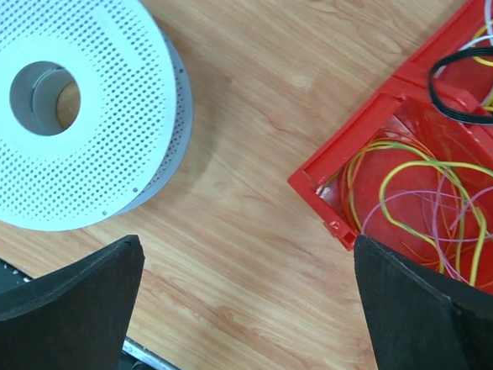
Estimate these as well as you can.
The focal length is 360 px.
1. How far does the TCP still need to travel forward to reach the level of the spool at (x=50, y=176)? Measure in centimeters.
10.4 cm along the approach axis.
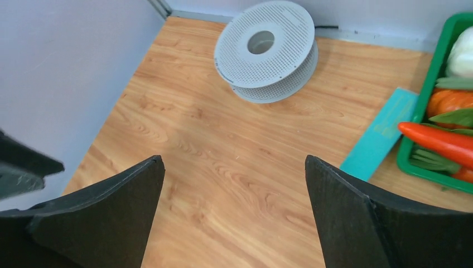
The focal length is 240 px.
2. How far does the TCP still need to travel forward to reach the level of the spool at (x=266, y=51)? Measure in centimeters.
31.9 cm along the approach axis.
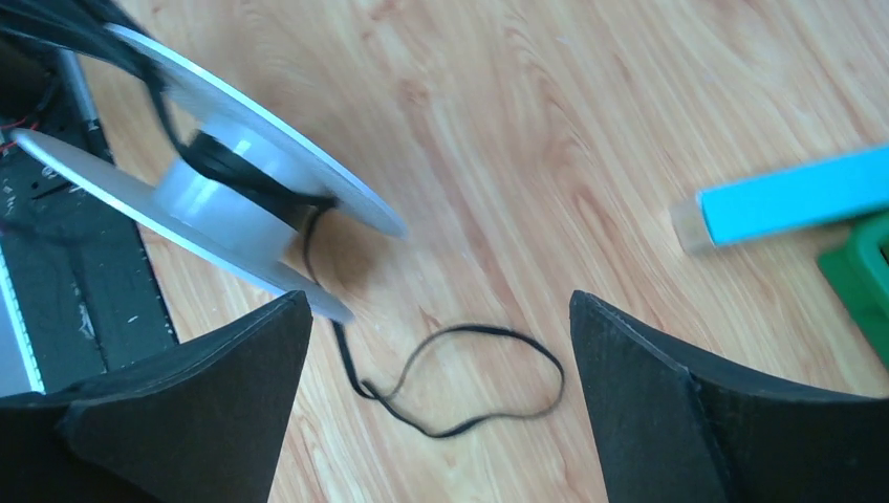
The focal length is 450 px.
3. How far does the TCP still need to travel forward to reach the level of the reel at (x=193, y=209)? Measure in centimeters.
8.0 cm along the approach axis.
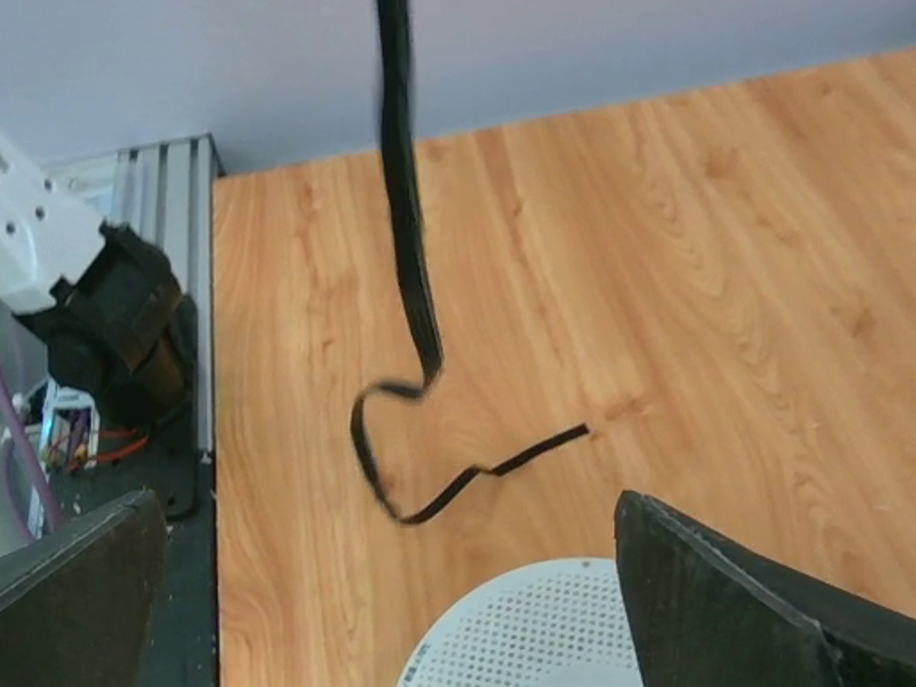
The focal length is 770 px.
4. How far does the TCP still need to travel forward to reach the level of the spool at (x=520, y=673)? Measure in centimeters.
6.2 cm along the approach axis.
